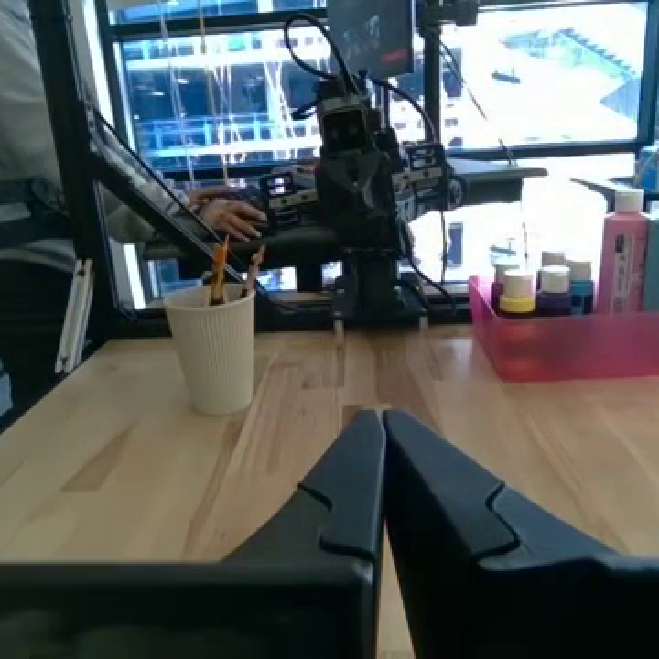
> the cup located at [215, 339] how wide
6.9 cm
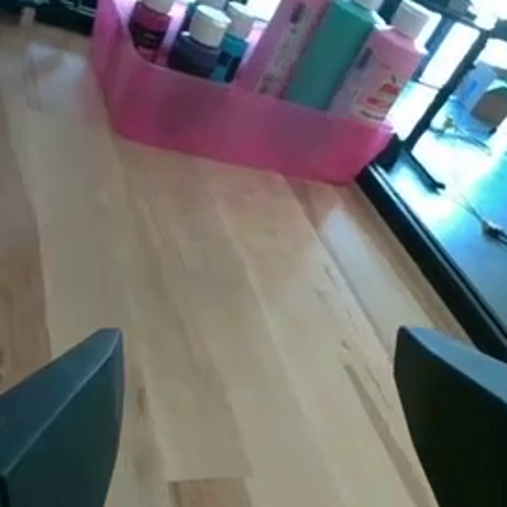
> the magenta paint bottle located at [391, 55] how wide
4.6 cm
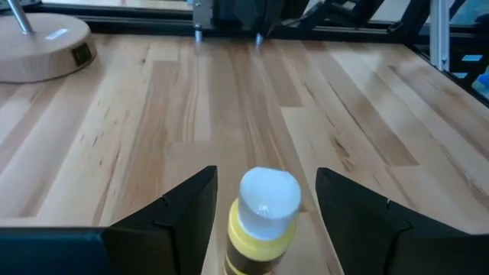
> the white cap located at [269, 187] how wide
2.5 cm
